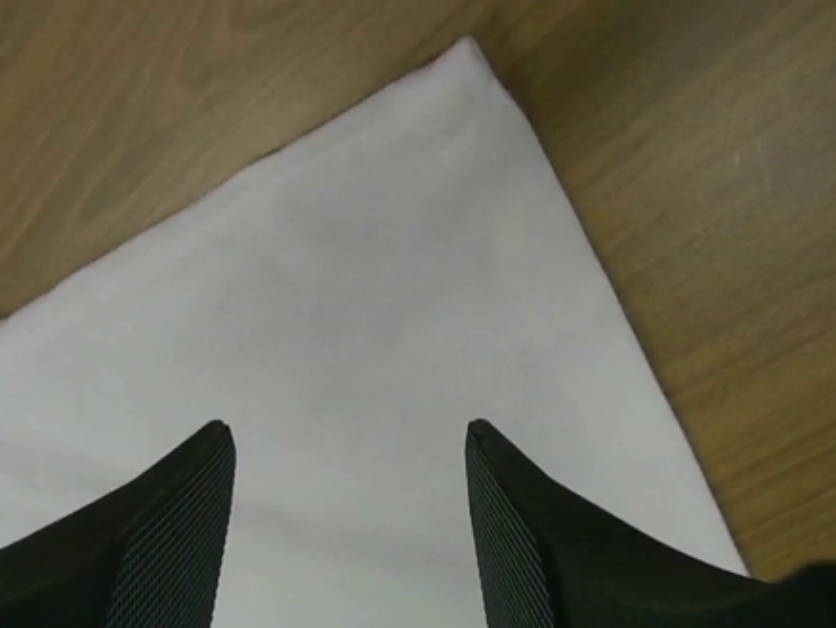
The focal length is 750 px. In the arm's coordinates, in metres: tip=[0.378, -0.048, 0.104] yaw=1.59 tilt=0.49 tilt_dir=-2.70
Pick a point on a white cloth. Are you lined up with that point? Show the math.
White cloth: at (394, 281)
Where the gripper would land: (414, 289)
Gap right in the picture ≈ -0.006 m
Gap up in the picture ≈ 0.001 m
Picture right, in the arm's axes = (cos(yaw), sin(yaw)) = (cos(1.59), sin(1.59)) = (-0.019, 1.000)
Picture up, in the arm's axes = (-sin(yaw), cos(yaw)) = (-1.000, -0.019)
Move = gap right × picture right + gap up × picture up = -0.006 × (-0.019, 1.000) + 0.001 × (-1.000, -0.019) = (-0.001, -0.006) m
Target = tip + move = (0.378, -0.048) + (-0.001, -0.006) = (0.377, -0.054) m
Length of the move = √((-0.001)² + (-0.006)²) = 0.006 m
Lined up (within 0.02 m)? 0.006 < 0.02, so yes
